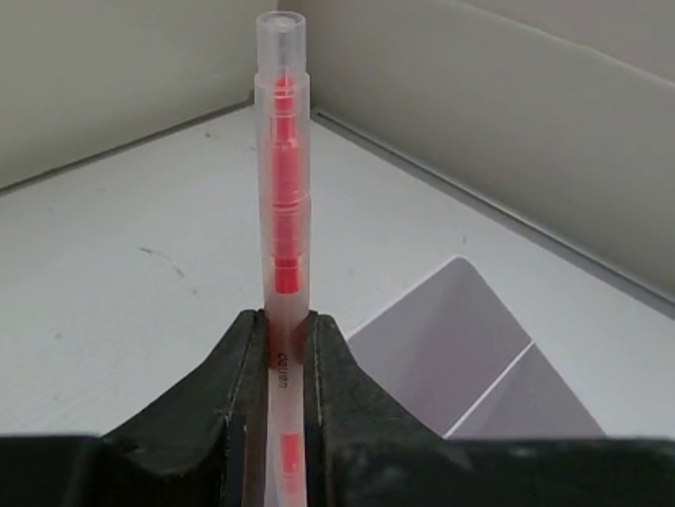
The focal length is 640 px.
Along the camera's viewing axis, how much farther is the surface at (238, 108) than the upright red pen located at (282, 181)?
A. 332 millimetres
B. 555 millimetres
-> B
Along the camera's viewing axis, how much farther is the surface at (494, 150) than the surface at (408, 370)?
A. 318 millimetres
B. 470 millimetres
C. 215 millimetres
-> A
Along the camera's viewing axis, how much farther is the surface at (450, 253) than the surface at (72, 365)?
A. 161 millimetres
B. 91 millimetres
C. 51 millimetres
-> A
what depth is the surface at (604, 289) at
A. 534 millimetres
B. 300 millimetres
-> A
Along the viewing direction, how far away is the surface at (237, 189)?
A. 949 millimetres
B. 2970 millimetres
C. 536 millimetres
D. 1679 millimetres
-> C
